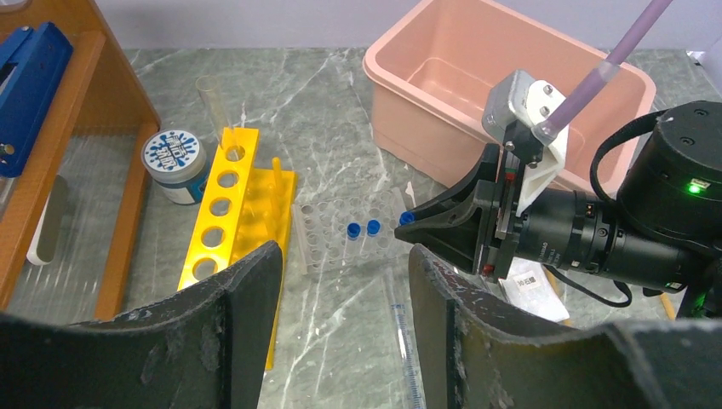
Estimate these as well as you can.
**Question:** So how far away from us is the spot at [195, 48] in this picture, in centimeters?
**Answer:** Roughly 59 centimeters from the viewpoint.

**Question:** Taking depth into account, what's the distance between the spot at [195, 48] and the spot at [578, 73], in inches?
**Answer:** Looks like 22 inches.

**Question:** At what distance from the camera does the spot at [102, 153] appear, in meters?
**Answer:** It's about 0.47 meters away.

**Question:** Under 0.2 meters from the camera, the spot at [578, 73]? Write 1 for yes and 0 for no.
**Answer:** 0

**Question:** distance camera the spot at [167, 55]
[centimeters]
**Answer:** It's roughly 57 centimeters from the lens.

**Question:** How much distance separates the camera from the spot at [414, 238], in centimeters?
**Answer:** Close to 33 centimeters.

